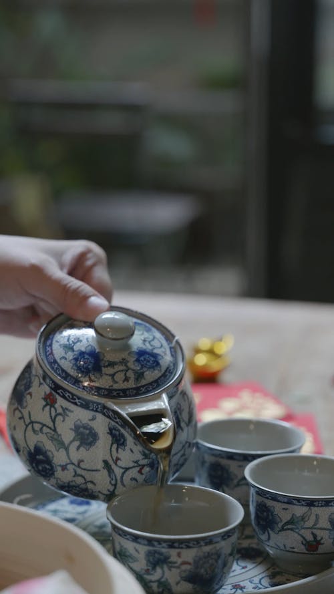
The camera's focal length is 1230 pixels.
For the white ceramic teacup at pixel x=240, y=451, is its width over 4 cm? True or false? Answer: True
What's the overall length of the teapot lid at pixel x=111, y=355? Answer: It's 8.5 cm long.
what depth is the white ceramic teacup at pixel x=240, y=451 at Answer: About 73.2 cm.
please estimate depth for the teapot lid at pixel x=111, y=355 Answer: Around 70.5 cm.
